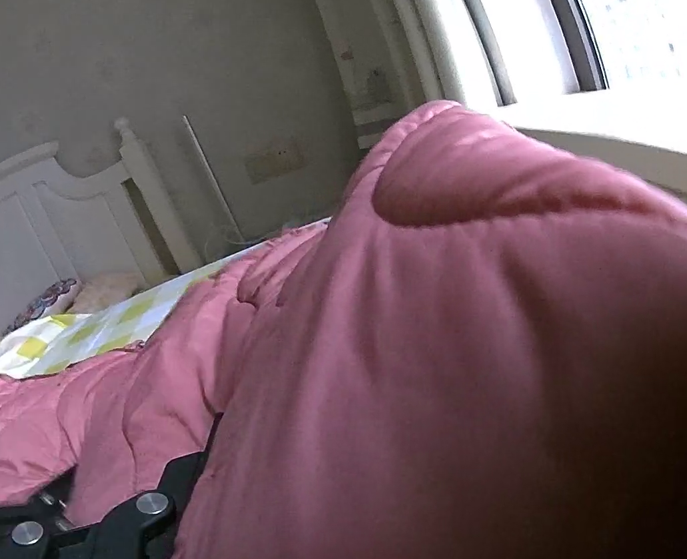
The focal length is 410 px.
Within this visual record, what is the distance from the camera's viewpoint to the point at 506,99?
31.42 inches

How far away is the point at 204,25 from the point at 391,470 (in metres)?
1.495

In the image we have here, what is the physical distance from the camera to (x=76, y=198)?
4.051 ft

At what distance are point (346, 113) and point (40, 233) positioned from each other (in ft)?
3.970

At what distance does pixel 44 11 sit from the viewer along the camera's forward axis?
39.34 inches

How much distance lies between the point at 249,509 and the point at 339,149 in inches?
54.53

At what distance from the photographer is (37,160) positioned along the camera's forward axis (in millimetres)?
1168

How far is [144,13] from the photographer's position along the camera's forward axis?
1104mm

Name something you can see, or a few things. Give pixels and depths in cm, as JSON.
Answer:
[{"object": "white headboard", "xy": [20, 220], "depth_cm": 121.5}]

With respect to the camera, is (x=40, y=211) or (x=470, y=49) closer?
(x=470, y=49)

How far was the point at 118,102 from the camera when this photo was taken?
1.180 meters

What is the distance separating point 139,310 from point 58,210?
3.402ft

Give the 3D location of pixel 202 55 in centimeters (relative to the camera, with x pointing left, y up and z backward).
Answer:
(43.9, 77.5, -119.0)

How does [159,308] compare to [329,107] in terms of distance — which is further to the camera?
[329,107]

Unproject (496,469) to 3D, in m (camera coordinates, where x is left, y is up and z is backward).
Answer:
(-0.023, -0.026, -0.051)

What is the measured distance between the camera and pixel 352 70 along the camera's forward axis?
1.031 m

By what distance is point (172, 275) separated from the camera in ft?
4.476

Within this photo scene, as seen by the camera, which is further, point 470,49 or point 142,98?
point 142,98
